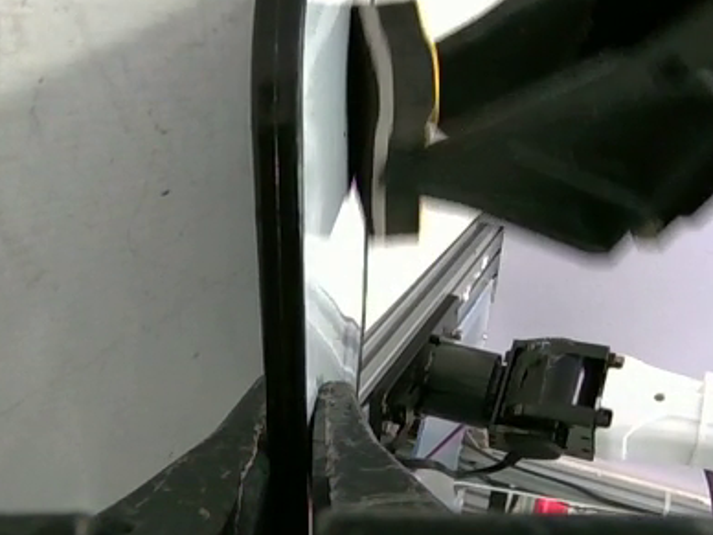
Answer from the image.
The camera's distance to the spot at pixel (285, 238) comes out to 8.5 centimeters.
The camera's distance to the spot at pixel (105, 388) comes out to 22.2 centimeters.
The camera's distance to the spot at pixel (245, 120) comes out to 27.5 centimeters.
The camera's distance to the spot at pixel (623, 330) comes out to 82.0 centimeters.
